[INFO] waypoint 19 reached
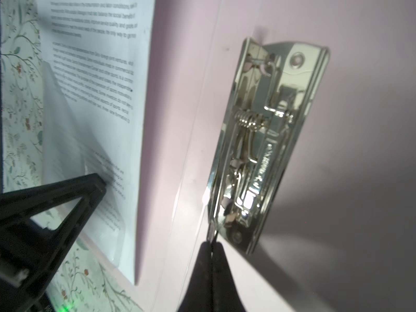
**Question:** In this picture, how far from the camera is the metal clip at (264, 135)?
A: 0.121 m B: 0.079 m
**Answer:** B

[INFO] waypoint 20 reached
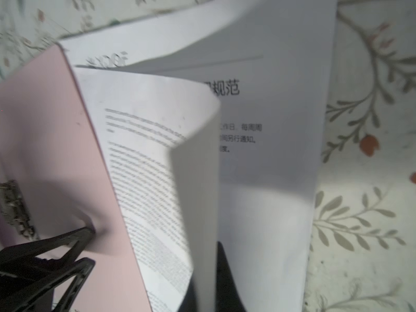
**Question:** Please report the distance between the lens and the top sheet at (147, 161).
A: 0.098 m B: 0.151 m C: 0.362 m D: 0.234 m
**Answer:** B

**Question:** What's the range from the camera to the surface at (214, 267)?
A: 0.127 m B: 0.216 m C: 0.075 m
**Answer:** C

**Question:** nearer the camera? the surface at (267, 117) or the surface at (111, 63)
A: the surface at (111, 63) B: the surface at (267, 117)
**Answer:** B

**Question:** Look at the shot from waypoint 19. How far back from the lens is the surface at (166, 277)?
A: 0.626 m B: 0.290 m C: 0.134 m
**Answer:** C

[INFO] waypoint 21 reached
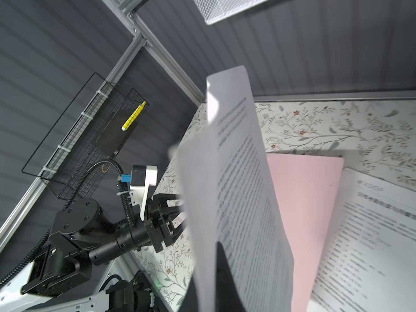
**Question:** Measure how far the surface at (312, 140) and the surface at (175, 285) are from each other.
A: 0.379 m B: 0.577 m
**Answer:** B

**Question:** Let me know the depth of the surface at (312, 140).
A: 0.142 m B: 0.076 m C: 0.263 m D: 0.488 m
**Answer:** D

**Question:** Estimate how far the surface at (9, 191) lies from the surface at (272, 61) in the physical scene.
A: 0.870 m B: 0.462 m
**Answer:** A

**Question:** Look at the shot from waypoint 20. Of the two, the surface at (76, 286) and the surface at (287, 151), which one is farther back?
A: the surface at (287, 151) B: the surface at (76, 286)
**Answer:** B

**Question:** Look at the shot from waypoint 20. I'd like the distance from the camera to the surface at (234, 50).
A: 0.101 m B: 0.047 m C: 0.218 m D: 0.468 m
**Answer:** A

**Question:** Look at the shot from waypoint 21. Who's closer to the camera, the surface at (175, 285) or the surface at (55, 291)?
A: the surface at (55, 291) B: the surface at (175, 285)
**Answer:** A

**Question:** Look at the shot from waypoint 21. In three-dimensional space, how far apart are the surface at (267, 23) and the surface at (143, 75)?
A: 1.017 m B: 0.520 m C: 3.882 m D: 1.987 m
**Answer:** B

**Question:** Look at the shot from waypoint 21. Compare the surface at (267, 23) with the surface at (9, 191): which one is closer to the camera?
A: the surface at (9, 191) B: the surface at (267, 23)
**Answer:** B

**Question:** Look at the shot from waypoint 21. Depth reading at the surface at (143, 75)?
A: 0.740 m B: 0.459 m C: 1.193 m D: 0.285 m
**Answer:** A

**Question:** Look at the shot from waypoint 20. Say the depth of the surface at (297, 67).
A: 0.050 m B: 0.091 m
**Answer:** B

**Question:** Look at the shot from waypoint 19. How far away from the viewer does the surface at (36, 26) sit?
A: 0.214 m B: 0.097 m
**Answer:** A

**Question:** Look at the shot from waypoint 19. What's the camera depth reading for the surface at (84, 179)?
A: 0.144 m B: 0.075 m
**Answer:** A

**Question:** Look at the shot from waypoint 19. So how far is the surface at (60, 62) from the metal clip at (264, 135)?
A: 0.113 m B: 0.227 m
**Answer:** B

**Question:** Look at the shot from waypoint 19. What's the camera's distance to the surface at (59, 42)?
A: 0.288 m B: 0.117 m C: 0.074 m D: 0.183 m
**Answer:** D

